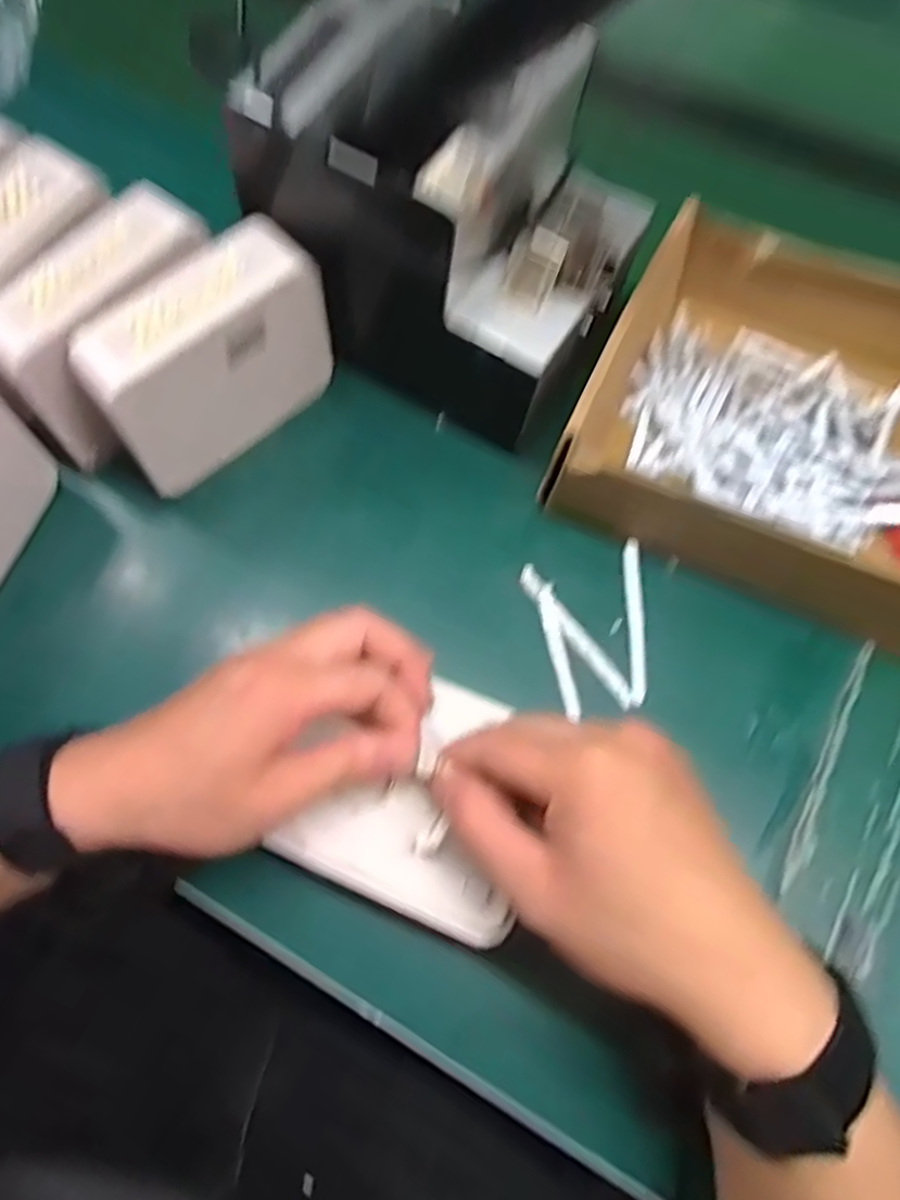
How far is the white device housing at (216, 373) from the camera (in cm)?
38.4
